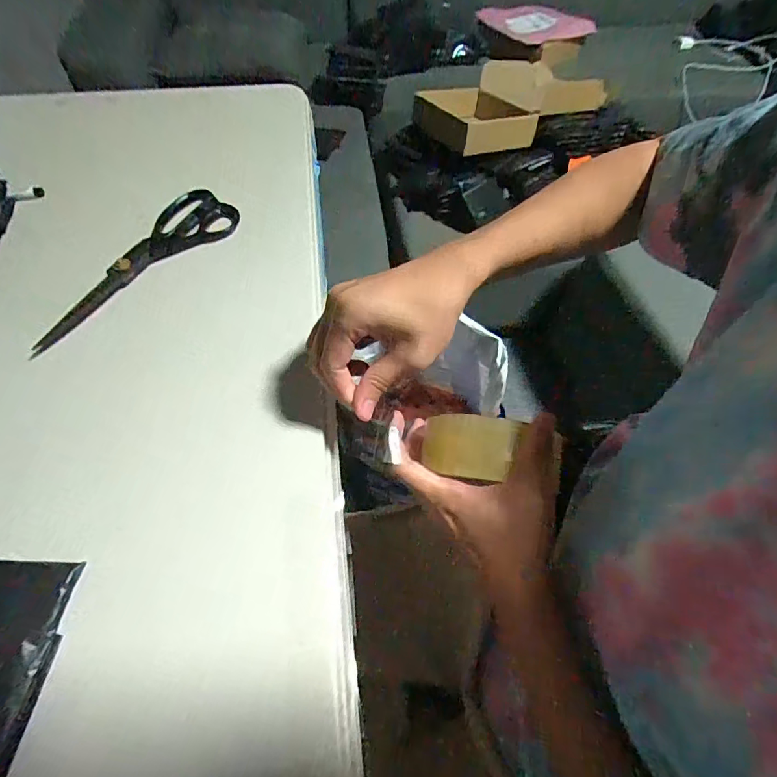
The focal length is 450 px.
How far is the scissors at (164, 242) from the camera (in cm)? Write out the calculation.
Opposite edges: (31, 348), (239, 217)
True size parallel to the image plane ≈ 24.6 cm
Size in pixels = √((239 − 31)² + (348 − 217)²) = 246 px
Distance from the camera = focal length × true size ÷ size in pixels = 450 × 24.6 ÷ 246 = 45.0 cm
